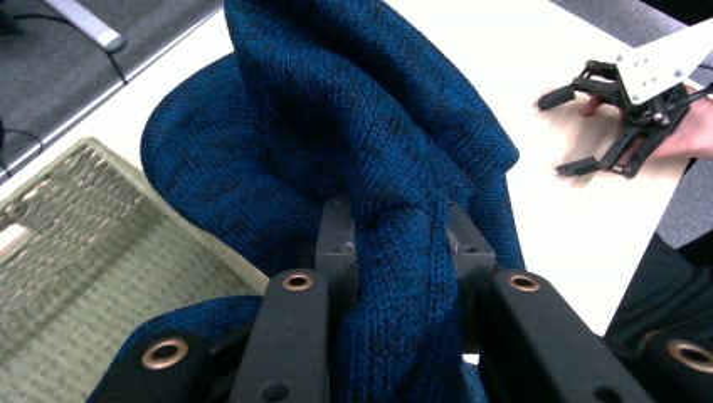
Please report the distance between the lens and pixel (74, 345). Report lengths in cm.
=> 34.0 centimetres
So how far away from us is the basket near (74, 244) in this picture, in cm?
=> 35.1 centimetres
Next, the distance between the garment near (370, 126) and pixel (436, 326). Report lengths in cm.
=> 4.9 centimetres
